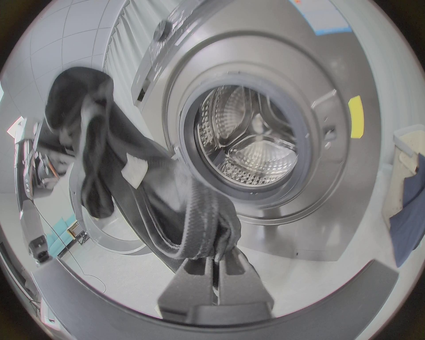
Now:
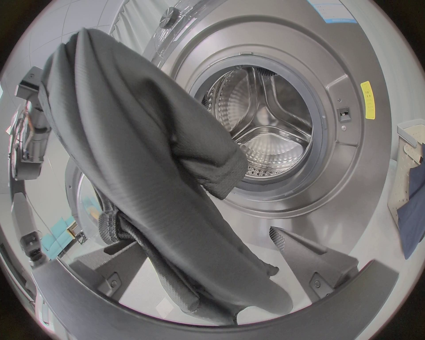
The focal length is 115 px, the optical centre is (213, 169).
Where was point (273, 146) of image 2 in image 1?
[268, 153]
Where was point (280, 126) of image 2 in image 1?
[274, 134]
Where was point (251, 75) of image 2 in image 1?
hidden
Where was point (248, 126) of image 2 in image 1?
[244, 134]
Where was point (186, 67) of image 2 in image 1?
[179, 83]
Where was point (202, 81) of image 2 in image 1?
[194, 98]
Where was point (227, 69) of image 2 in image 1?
[217, 86]
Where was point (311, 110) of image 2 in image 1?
[295, 129]
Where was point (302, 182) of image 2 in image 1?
[287, 194]
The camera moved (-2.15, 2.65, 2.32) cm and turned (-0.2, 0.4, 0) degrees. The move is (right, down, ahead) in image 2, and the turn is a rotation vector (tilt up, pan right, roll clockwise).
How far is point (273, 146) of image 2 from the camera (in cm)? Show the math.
Same point in image 1: (268, 153)
Lens distortion: too large to triangulate
Depth by eye ~ 46.8 cm
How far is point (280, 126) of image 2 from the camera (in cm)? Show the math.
Same point in image 1: (274, 134)
Lens distortion: too large to triangulate
Depth by eye ~ 40.9 cm
